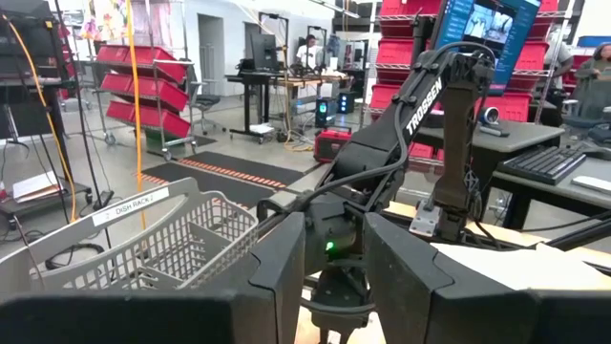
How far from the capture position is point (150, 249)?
401mm

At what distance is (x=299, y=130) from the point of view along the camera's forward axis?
5086 mm

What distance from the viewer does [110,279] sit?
1.163 ft

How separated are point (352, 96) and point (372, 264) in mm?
5458

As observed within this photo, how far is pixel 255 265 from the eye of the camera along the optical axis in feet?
0.222

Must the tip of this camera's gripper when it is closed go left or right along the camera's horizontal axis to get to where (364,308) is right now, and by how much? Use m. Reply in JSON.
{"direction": "right", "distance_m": 0.049}

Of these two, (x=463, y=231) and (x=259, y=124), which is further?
(x=259, y=124)

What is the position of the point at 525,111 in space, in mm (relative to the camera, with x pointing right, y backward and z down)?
(1545, -2172, -453)

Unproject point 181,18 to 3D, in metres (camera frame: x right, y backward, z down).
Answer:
(-1.432, -3.481, -1.776)

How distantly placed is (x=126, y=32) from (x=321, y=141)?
2492mm

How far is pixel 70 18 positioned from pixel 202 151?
2078mm

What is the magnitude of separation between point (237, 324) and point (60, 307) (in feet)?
0.067

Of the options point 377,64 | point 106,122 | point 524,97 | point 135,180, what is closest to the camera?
point 524,97

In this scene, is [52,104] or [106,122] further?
[106,122]

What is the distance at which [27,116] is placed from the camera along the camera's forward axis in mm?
2306

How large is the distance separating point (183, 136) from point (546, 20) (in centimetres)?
361.5

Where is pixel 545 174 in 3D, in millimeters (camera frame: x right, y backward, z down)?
(711, -915, -2)

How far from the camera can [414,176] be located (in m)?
2.907

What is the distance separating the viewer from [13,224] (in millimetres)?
2132

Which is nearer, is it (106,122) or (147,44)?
(147,44)

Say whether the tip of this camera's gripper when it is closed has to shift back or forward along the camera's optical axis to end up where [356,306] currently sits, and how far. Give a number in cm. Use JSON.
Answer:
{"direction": "forward", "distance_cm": 21.8}

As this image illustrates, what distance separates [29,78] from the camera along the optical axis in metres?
2.037

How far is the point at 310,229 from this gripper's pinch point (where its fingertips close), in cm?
18.6

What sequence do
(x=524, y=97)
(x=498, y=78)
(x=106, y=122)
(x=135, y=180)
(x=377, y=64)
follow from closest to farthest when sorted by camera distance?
(x=498, y=78)
(x=524, y=97)
(x=377, y=64)
(x=135, y=180)
(x=106, y=122)

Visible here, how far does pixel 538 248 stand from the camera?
0.553 meters

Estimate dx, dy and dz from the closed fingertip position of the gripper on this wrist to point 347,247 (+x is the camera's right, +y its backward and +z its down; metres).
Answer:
(0.031, -0.215, 0.056)

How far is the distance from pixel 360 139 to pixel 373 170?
0.202 ft
